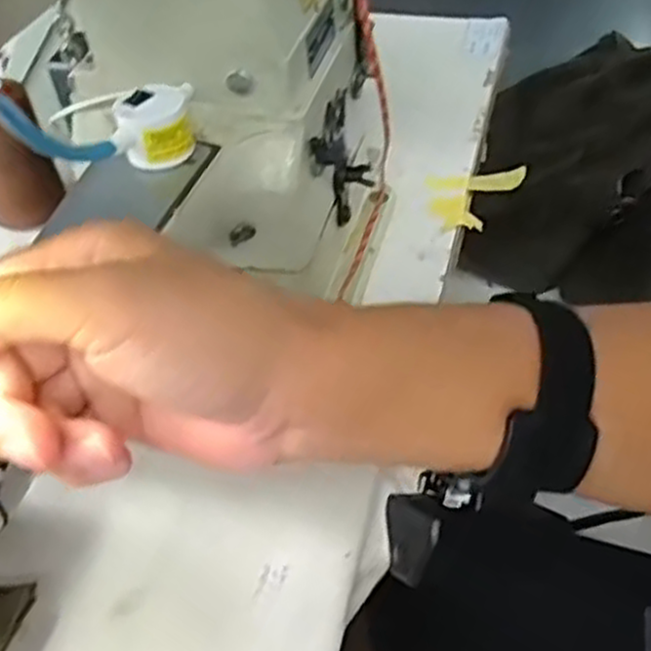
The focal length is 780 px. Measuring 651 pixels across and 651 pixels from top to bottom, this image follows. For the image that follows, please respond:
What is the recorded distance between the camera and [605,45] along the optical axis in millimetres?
823

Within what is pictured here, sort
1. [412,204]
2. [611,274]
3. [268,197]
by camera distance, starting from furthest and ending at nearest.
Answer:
[611,274] > [412,204] > [268,197]

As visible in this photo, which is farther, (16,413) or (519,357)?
(519,357)

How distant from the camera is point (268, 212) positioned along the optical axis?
0.451 meters

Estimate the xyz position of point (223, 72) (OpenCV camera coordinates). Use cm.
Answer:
(-5.5, -13.7, 41.4)

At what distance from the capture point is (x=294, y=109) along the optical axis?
1.404ft

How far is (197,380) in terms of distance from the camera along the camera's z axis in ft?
0.764

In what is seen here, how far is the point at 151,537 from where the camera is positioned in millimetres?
406

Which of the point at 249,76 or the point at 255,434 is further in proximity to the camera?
the point at 249,76

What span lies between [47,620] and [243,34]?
0.305 m

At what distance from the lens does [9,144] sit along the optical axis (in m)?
0.570

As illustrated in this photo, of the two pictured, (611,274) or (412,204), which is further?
(611,274)

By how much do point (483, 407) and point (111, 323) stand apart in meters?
0.128

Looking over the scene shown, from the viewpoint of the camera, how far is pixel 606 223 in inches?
26.45

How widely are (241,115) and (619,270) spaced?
40.7cm

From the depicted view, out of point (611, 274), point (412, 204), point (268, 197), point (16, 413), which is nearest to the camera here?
point (16, 413)

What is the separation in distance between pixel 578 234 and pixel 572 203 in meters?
0.029

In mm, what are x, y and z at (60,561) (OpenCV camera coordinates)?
(-133, 118, 405)

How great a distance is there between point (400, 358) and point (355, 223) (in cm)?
33.9

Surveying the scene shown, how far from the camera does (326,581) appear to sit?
39.1cm

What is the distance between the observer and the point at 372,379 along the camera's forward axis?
0.253 meters

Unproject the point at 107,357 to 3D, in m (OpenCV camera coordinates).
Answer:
(-0.062, 0.009, 0.225)

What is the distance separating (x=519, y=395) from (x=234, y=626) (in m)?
0.195
